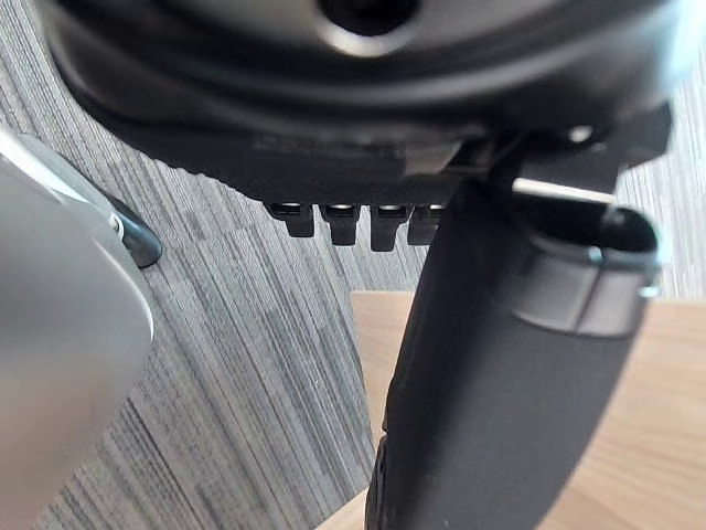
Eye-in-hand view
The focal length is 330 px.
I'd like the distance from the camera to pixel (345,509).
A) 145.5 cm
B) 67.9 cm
B

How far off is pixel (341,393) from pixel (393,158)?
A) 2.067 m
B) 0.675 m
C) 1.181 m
B

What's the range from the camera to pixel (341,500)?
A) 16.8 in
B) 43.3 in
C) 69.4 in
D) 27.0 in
D

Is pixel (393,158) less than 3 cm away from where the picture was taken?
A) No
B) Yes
A

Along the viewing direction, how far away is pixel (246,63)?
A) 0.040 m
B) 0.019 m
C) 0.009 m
A

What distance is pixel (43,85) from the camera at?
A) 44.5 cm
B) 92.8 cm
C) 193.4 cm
A

